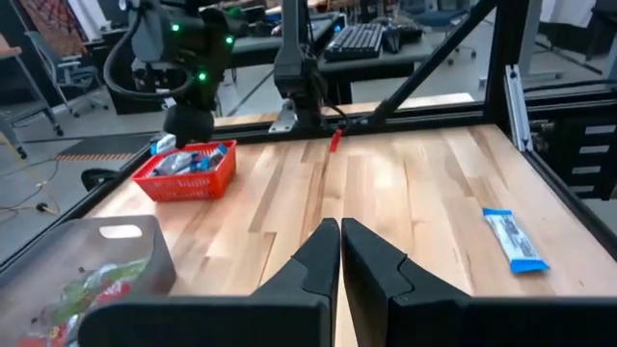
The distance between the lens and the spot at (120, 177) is 24 inches.
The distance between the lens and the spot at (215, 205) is 20 inches.
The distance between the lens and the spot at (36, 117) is 170 inches.
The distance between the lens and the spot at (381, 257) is 3 inches.
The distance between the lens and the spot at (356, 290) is 3 inches.
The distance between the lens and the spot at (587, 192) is 24 inches.
